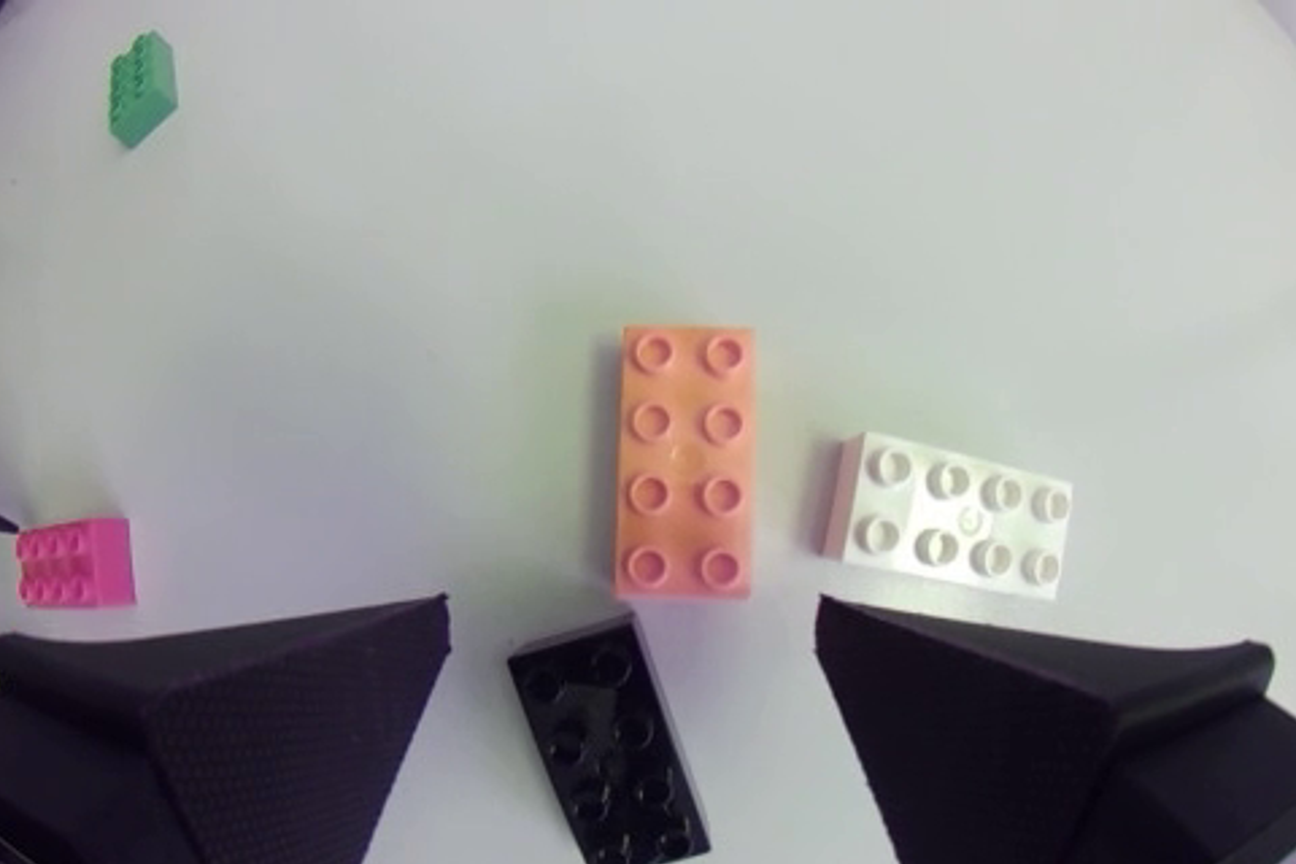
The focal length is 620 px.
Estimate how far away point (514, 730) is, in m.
0.15
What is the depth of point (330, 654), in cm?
7.1
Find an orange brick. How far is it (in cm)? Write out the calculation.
Location: (687, 463)
Endpoints: (681, 599), (690, 326)
Apparent span = √((690 − 681)² + (599 − 326)²) = 273 px
True span ≈ 6.2 cm
Depth = focal length × true span ÷ apparent span = 620 × 6.2 ÷ 273 = 14.1 cm
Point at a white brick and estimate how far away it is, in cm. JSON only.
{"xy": [957, 514], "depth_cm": 13.3}
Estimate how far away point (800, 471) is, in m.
0.16
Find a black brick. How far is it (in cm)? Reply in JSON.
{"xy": [619, 743], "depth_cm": 13.0}
